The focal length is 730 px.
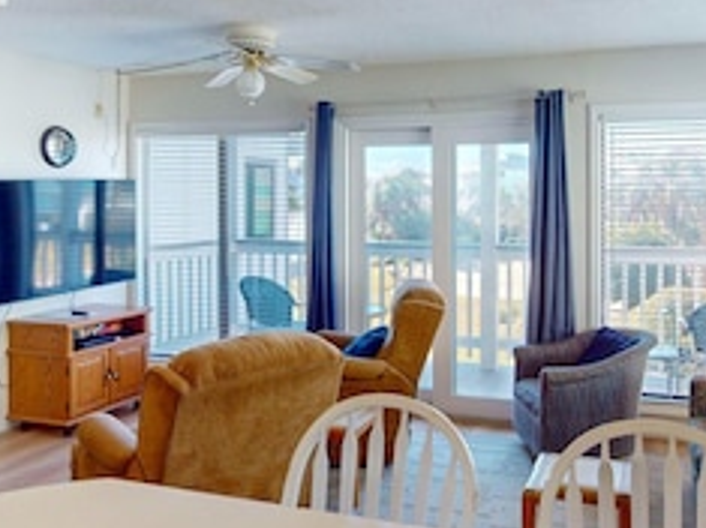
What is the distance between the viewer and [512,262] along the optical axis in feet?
15.5

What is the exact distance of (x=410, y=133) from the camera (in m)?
4.87

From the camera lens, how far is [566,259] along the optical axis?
14.4ft

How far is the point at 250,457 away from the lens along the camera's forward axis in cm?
285

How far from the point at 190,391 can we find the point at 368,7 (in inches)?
75.1

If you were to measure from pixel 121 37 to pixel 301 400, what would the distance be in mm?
2465

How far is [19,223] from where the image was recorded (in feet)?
15.0

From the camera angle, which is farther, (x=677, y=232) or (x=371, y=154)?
(x=371, y=154)

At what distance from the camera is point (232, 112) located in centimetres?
536

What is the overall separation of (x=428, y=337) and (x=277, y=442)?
111cm

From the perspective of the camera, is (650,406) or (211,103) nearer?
(650,406)

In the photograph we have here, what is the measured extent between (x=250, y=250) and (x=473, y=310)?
5.79 ft

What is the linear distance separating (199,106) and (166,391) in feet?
10.8

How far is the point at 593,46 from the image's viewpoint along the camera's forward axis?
4.15m

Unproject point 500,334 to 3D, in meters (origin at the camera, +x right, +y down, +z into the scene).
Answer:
(1.01, 0.45, 4.84)

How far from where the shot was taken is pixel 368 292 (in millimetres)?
5153

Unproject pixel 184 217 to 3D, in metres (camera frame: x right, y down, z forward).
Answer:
(-1.23, -0.39, 5.71)

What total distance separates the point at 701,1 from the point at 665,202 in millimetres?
1480

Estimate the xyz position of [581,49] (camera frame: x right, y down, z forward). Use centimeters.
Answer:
(142, -133, 423)

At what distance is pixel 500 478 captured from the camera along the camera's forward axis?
382cm
